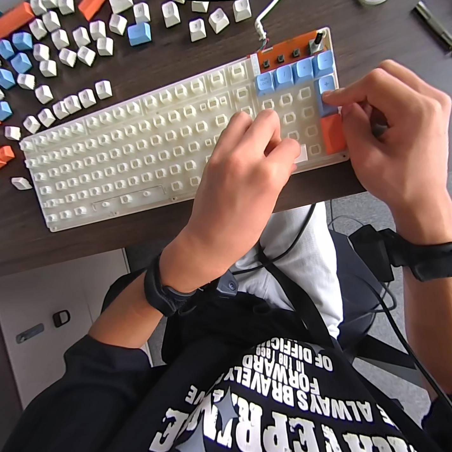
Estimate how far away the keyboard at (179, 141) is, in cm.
23.9
